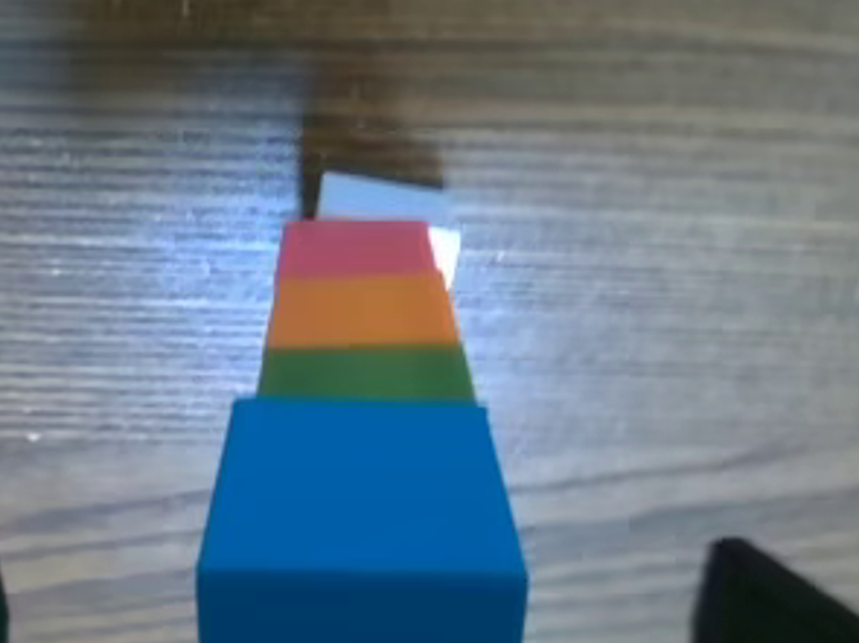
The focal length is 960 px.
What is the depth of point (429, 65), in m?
0.19
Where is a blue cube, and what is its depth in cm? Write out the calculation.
Location: (359, 583)
Edges: (198, 598), (525, 602)
Size in the image = √((525 - 198)² + (602 - 598)²) = 327 px
Real size ≈ 3.0 cm
Distance = focal length · real size / size in the image = 960 · 3.0 / 327 = 8.8 cm
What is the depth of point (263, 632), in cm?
8.7
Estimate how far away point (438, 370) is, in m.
0.12
